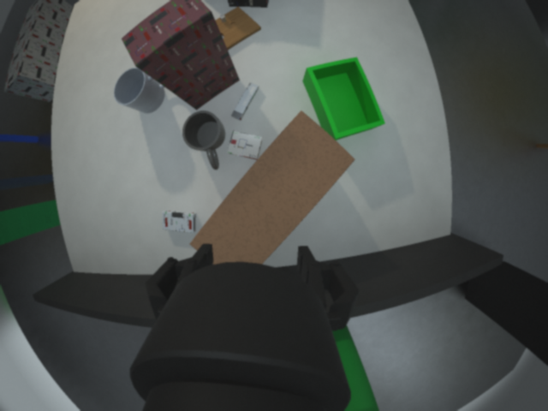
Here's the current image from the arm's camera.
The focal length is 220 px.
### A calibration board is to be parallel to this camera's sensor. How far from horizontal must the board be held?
Around 9 degrees

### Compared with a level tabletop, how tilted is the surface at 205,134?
Around 0 degrees

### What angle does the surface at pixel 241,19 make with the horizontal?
Around 1 degree

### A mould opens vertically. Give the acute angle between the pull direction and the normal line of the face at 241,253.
Around 0 degrees

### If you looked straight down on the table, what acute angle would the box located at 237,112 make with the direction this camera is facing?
Around 24 degrees

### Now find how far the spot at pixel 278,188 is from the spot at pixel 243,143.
Around 18.2 cm

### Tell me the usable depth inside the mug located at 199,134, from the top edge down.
Around 5.8 cm

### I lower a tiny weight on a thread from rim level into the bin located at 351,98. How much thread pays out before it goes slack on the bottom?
Around 5.7 cm

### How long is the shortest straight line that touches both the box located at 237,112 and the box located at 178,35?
Around 2.4 cm

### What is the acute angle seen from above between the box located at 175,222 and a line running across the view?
Around 4 degrees

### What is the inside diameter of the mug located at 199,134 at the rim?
Around 6.4 cm

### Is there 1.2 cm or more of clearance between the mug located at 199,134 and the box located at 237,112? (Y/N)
Y

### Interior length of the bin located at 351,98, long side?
Around 12.4 cm

